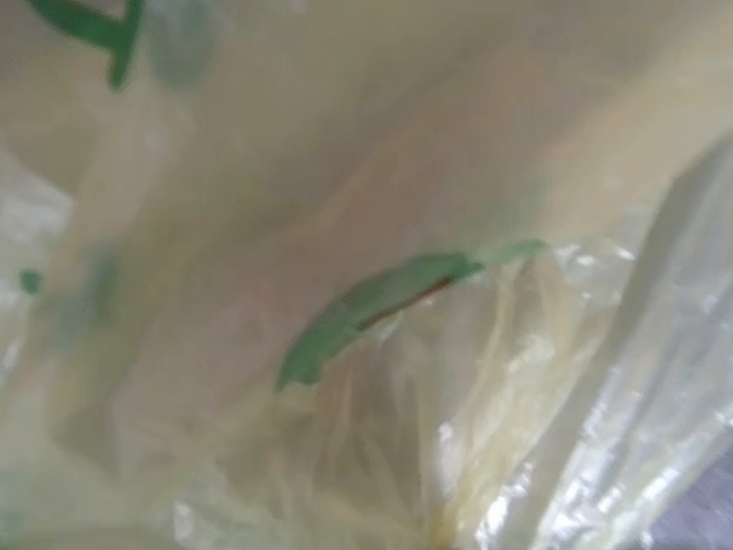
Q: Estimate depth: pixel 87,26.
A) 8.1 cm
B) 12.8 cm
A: A)
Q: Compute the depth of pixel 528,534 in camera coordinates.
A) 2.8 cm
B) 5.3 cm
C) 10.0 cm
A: C)
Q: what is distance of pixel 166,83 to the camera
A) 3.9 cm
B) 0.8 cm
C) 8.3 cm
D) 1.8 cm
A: C)
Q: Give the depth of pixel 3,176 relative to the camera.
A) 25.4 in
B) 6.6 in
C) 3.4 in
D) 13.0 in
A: C)
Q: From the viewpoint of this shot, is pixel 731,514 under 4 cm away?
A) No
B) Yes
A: A)
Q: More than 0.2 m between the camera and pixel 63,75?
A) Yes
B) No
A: B)
